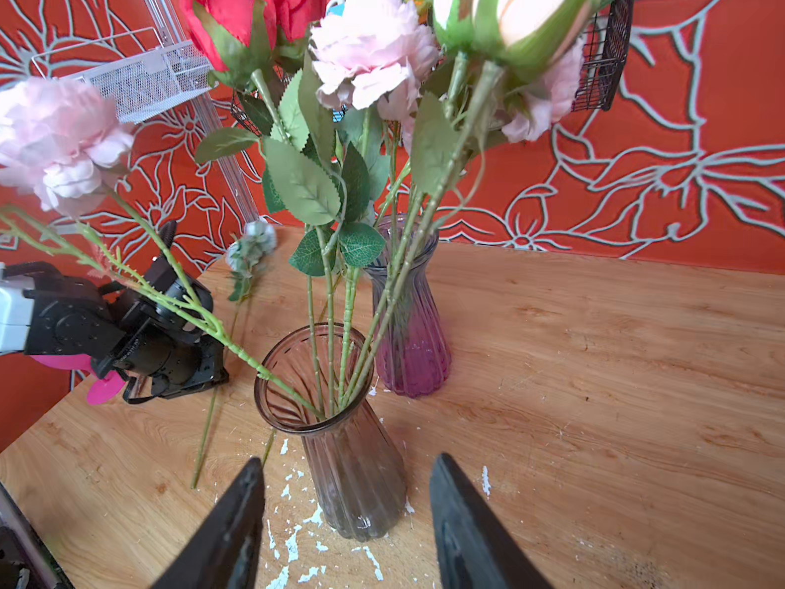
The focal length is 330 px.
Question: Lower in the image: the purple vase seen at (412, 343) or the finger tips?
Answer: In the image, the finger tips appear lower than the purple vase seen at (412, 343).

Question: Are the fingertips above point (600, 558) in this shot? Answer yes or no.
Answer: Yes.

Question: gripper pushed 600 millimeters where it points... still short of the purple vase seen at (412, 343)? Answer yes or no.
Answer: No.

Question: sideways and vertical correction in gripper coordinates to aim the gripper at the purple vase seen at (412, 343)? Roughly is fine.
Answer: Shift 7 centimeters right and 16 centimeters down.

